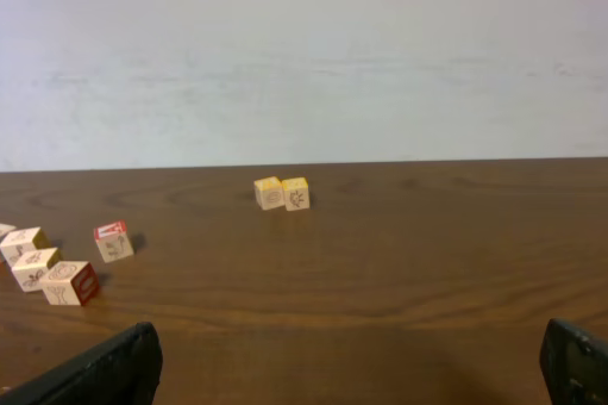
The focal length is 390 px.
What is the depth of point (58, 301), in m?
0.350
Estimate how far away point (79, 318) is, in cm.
33.8
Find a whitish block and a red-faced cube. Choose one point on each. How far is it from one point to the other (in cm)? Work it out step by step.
Whitish block: pixel (32, 266), depth ≈ 35.6 cm
Red-faced cube: pixel (69, 281), depth ≈ 33.6 cm
Gap in the image plane ≈ 5.0 cm
Depth gap = 35.6 − 33.6 = 2.0 cm
Total distance = √(gap in the image plane² + depth gap²) = √(5.0² + 2.0²) = 5.4 cm
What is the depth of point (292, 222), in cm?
46.8
